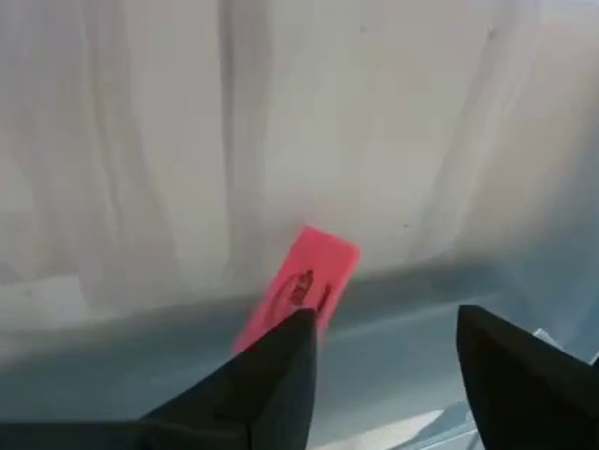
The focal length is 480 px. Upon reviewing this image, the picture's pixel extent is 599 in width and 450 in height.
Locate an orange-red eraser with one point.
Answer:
(293, 288)

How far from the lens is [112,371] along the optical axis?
0.539ft

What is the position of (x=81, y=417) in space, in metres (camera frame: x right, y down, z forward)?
(-0.072, 0.064, 0.162)

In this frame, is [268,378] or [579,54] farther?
[579,54]

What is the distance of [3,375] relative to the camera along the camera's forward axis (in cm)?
14.9

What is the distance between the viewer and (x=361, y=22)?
0.387ft

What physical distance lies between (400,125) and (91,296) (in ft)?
0.341

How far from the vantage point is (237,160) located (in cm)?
13.1

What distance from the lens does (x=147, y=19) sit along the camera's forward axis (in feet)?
0.338

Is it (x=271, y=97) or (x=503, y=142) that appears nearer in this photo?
(x=271, y=97)

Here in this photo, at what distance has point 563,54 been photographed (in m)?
0.145

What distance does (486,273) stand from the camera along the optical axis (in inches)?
7.58

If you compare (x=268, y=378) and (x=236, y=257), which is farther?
(x=236, y=257)

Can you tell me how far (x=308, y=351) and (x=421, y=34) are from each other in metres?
0.088

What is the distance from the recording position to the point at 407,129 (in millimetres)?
142

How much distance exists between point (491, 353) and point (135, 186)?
0.309 feet

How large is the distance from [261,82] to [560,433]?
97mm

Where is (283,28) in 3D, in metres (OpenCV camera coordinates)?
(-0.003, -0.046, 0.113)
